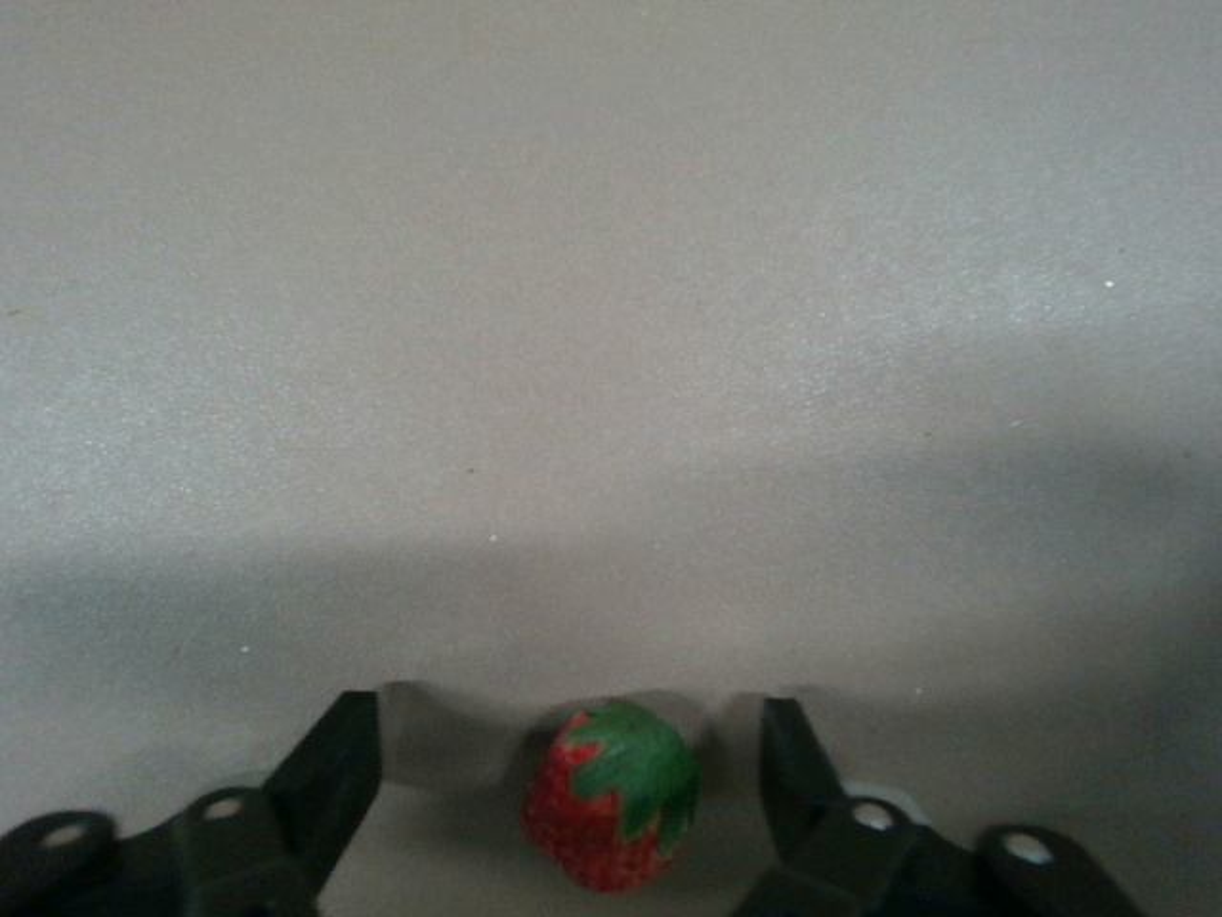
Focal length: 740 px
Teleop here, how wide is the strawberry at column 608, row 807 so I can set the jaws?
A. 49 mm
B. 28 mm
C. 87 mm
B. 28 mm
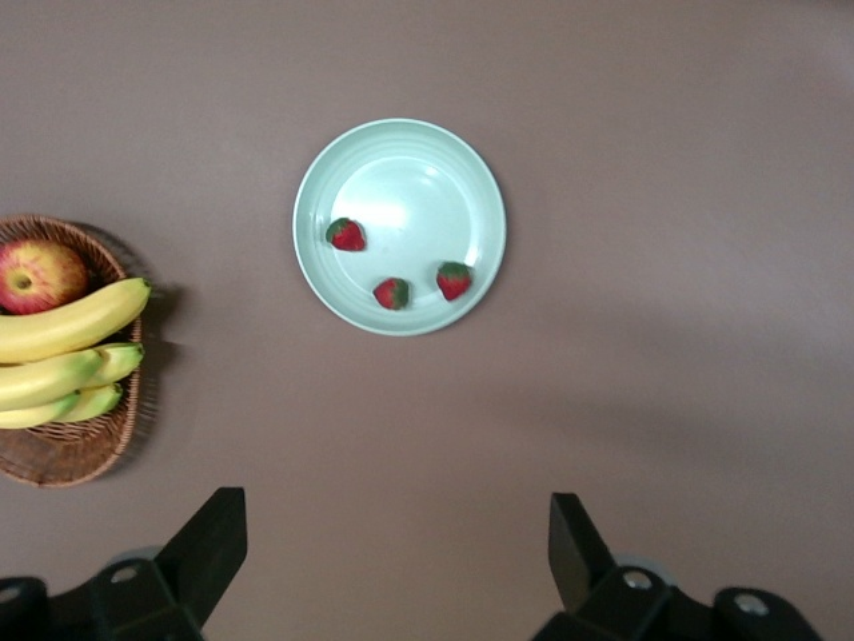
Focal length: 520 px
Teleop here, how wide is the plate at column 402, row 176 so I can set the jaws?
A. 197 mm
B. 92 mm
A. 197 mm
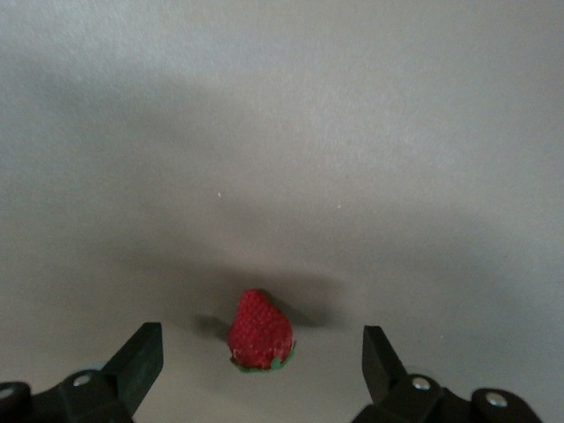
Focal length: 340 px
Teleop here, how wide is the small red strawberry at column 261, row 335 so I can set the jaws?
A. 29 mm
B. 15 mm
A. 29 mm
